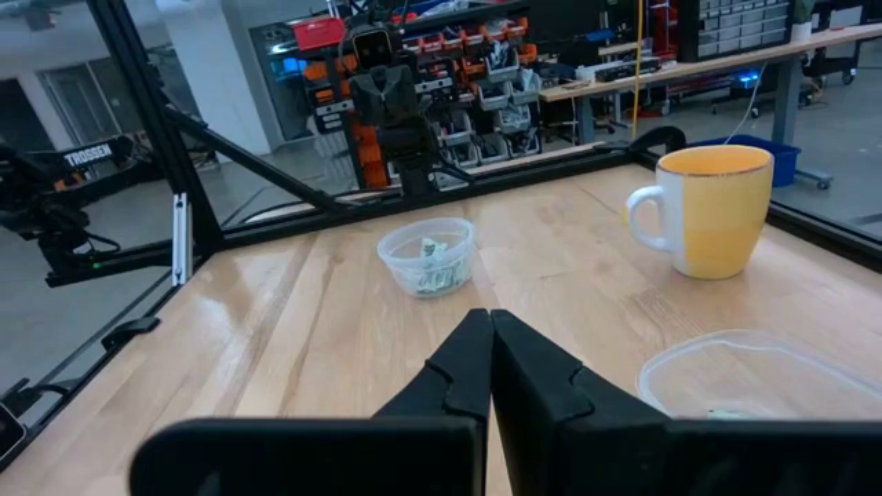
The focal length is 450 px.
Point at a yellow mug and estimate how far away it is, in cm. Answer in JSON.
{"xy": [711, 193], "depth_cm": 35.5}
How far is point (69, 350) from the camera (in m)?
2.401
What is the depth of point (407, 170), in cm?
72.9
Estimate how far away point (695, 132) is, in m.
3.213
